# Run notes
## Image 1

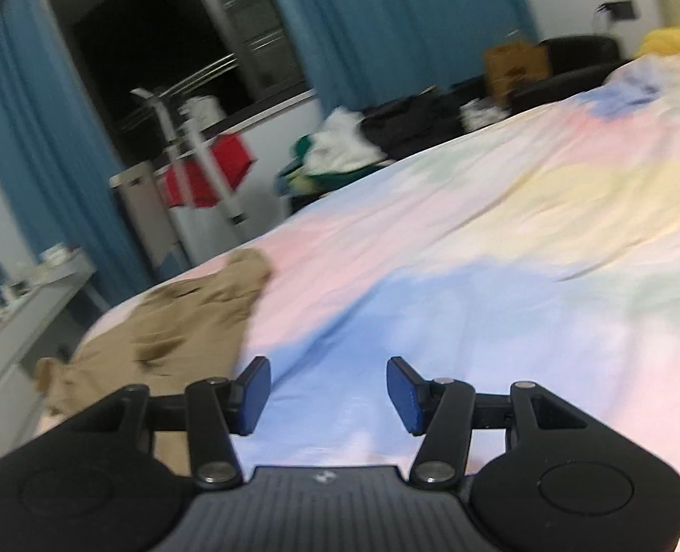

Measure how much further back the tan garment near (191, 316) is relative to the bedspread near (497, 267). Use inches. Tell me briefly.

About 5.0 inches further away.

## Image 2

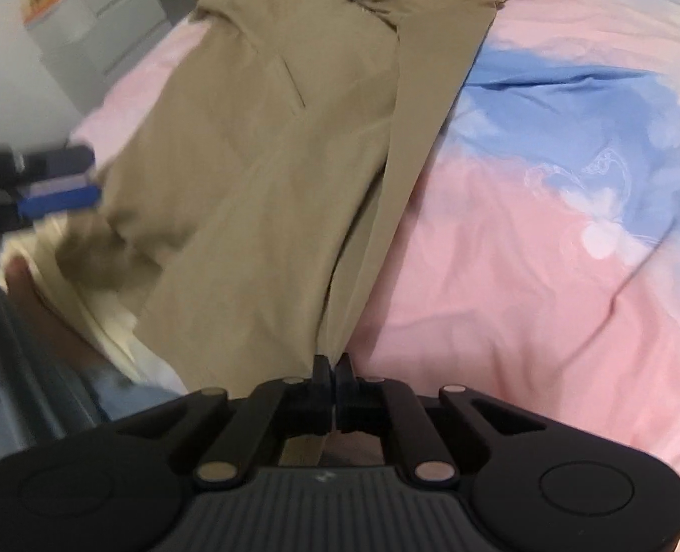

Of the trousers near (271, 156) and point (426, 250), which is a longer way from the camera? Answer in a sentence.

The farther one is the trousers near (271, 156).

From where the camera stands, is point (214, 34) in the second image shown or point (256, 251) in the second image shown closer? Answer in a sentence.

The nearer one is point (256, 251) in the second image shown.

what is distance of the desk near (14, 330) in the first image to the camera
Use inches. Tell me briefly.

About 40.3 inches from the camera.

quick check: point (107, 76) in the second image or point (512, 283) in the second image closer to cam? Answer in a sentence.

Point (512, 283) in the second image is closer to the camera.

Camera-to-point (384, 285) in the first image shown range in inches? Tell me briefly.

Roughly 17.7 inches.

